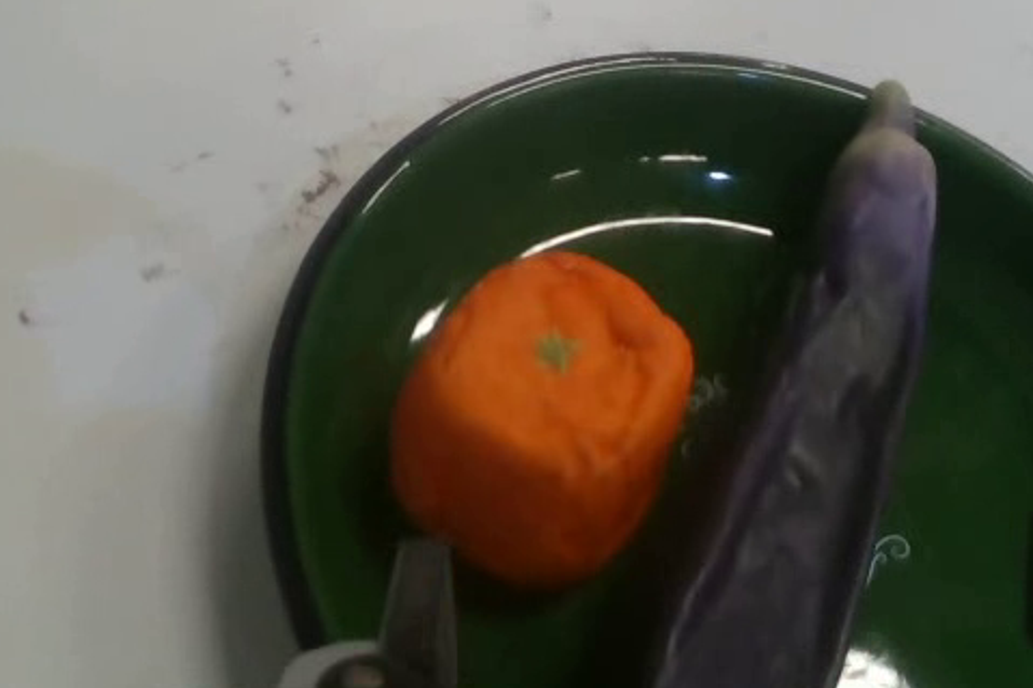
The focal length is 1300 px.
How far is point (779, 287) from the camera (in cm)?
31.9
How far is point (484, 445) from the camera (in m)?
0.250
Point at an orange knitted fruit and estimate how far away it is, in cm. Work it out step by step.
Position in the image: (542, 402)
Opposite edges: (462, 555), (624, 277)
Apparent span = sqrt((624 - 462)^2 + (555 - 277)^2) = 322 px
True span ≈ 6.7 cm
Depth = focal length * true span / apparent span = 1300 * 6.7 / 322 = 27.0 cm
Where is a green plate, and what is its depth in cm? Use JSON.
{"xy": [676, 167], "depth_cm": 34.9}
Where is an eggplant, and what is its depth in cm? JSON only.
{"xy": [742, 667], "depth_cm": 24.1}
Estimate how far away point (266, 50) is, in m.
0.355
